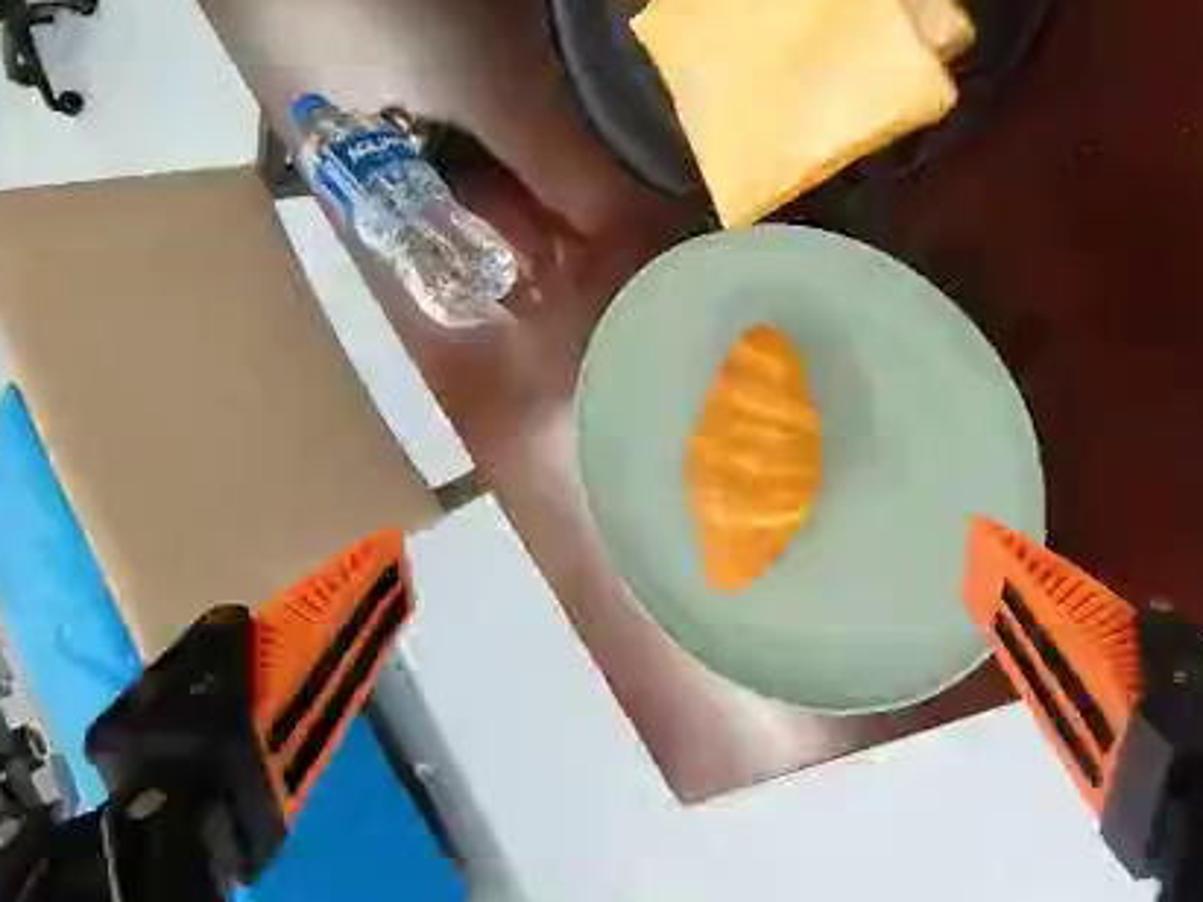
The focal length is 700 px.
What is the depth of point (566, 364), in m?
0.450
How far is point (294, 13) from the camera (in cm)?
52.0
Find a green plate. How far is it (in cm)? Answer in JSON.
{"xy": [850, 628], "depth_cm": 36.7}
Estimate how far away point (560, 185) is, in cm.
42.7
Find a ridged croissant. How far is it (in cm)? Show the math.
Location: (753, 452)
Opposite edges: (753, 329), (753, 578)
Size in pixels = 578 − 329 = 249 px
Actual size ≈ 13.1 cm
Distance = focal length × actual size ÷ size in pixels = 700 × 13.1 ÷ 249 = 36.8 cm
